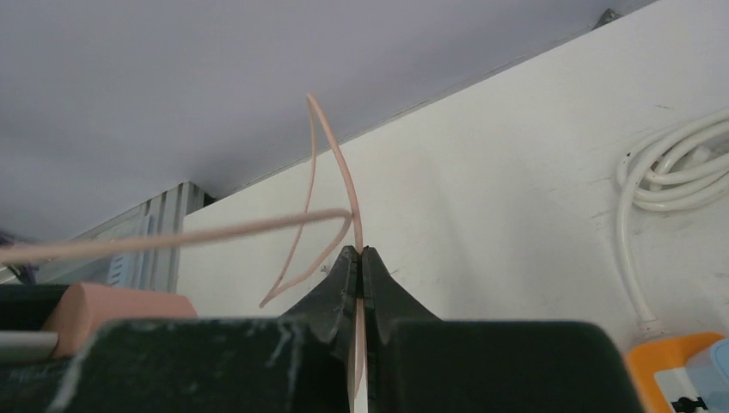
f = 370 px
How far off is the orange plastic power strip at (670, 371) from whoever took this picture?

It's about 7.5in away.

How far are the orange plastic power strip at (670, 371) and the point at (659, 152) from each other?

Just about 5.4in.

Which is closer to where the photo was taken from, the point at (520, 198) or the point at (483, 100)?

The point at (520, 198) is closer.

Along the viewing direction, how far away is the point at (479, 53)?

15.9in, roughly.

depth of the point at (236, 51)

I'd say 13.9in.

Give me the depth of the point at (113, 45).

I'd say 12.9in.

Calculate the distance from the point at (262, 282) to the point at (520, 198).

I get 9.8in.

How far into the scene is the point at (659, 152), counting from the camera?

Somewhere near 9.5in.

